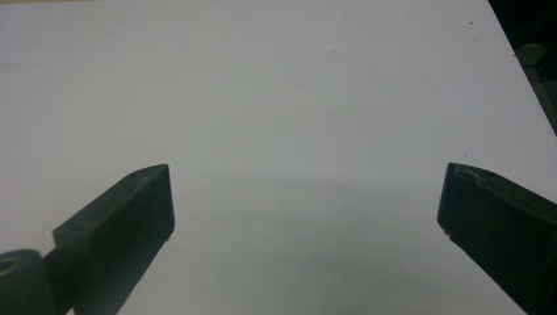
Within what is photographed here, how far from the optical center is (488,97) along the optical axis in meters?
0.200

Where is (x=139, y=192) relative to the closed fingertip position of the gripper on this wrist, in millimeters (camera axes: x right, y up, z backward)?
(-45, -3, 38)

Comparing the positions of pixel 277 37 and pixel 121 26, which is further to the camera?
pixel 121 26

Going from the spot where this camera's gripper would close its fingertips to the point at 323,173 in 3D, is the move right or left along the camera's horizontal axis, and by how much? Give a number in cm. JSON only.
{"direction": "right", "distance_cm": 2.0}

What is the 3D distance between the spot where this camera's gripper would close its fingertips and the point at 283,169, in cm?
7.4

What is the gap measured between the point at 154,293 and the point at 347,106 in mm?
172

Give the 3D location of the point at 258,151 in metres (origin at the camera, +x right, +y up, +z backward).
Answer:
(-0.014, 0.004, -0.198)

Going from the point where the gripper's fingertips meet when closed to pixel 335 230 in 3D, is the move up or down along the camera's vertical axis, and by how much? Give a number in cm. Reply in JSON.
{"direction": "down", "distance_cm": 3.4}

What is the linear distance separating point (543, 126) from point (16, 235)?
13.60 inches

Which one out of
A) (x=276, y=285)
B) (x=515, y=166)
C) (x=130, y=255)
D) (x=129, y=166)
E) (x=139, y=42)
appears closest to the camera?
(x=130, y=255)

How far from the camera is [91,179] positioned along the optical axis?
0.666 ft

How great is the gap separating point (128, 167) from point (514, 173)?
0.249 metres

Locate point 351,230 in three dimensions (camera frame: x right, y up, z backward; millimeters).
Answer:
(41, -41, -158)

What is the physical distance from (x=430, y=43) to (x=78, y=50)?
0.357m

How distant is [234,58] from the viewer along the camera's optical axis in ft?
0.866

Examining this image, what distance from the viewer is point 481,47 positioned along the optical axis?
0.757ft

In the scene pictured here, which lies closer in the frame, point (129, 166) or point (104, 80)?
point (129, 166)

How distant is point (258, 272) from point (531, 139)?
0.606 feet

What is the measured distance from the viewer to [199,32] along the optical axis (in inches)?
11.84

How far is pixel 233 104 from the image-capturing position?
228 millimetres

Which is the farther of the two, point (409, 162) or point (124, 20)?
point (124, 20)

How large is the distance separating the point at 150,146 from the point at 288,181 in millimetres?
110

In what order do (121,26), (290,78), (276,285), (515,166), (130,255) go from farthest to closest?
1. (121,26)
2. (290,78)
3. (515,166)
4. (276,285)
5. (130,255)

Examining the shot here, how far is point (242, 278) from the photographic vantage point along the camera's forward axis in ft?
0.493

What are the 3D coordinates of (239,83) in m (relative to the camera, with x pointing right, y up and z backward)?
(-0.032, 0.063, -0.242)

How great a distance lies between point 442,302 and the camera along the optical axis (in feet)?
0.435

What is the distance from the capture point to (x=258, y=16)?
0.997ft
